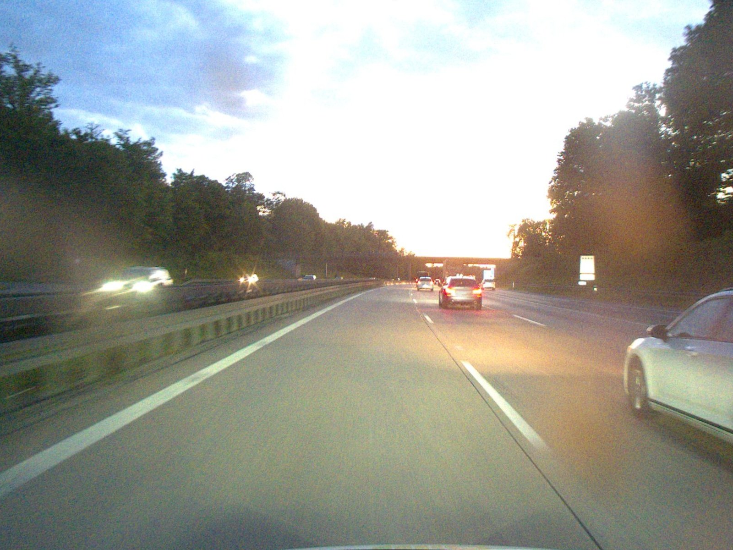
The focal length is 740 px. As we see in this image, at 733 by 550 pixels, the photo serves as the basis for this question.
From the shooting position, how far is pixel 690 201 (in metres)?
72.7

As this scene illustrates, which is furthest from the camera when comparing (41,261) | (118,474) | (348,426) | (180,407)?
(41,261)

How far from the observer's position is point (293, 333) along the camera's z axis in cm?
1859

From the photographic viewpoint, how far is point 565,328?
21.8 metres

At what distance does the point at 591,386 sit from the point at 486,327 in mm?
11665

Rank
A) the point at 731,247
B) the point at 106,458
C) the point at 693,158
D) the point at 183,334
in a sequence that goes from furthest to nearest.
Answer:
the point at 693,158, the point at 731,247, the point at 183,334, the point at 106,458

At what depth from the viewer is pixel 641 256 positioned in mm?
63391

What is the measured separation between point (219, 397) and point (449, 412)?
9.26 ft

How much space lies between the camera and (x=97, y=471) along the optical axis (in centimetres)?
561

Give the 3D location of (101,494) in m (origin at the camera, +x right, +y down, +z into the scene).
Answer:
(-1.80, 1.42, 5.11)

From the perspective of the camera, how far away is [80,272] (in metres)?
79.4

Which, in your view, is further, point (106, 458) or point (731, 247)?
point (731, 247)

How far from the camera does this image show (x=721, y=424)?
6.12 metres

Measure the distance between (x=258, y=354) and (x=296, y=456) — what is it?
7819mm

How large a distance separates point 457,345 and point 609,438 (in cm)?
882

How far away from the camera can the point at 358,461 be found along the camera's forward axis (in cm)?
601

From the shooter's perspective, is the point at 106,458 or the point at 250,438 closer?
the point at 106,458

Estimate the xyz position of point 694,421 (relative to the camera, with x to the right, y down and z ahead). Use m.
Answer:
(3.03, 1.29, 6.74)

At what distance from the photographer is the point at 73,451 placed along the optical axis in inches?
247

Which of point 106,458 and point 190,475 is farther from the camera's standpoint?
point 106,458

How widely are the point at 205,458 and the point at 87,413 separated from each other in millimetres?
2400

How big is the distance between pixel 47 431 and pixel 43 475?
5.10 ft

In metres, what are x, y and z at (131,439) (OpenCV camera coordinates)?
(-2.14, 1.42, 6.82)
